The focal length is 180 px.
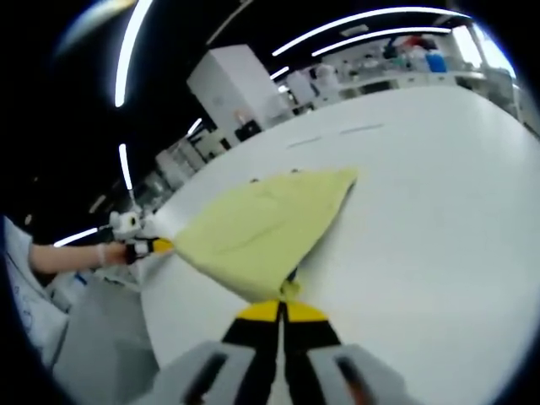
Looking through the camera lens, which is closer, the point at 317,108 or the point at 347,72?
the point at 317,108

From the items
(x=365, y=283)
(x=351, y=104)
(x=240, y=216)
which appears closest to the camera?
(x=365, y=283)

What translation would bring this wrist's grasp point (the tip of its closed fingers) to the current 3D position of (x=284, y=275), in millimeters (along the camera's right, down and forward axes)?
(-6, -8, 12)

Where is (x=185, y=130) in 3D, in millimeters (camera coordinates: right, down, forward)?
(-3060, -2898, 4743)

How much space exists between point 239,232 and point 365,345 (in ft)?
0.692

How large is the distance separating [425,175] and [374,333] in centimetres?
18.1

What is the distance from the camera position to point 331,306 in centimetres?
11.7

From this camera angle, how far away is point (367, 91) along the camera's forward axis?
2.174 metres

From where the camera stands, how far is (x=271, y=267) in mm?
155

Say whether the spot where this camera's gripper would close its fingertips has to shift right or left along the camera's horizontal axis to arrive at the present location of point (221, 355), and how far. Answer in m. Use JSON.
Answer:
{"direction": "left", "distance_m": 0.033}

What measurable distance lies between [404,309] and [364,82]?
2.640 metres

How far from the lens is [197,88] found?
95.96 inches

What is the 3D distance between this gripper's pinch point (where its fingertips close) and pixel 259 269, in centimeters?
4.4

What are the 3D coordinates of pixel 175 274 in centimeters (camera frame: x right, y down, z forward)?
(-19.3, 10.7, 28.3)

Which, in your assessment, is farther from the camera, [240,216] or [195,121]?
[195,121]

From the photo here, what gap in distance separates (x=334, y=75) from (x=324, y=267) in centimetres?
270.3

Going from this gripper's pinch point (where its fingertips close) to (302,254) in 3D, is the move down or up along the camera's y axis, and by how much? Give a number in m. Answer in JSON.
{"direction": "up", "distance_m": 0.023}

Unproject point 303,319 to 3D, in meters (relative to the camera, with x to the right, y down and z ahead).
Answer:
(0.014, 0.056, 0.086)

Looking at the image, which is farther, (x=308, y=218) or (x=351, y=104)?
(x=351, y=104)

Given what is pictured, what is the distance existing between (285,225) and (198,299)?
149 millimetres

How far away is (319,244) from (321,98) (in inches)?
95.00

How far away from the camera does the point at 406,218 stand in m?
0.133

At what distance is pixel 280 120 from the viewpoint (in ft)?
8.610

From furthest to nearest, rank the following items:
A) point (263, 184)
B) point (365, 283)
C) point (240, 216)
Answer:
point (263, 184), point (240, 216), point (365, 283)

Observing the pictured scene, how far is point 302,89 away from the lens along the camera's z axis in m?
1.944

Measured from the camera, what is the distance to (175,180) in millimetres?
5292

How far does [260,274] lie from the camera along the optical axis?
153 millimetres
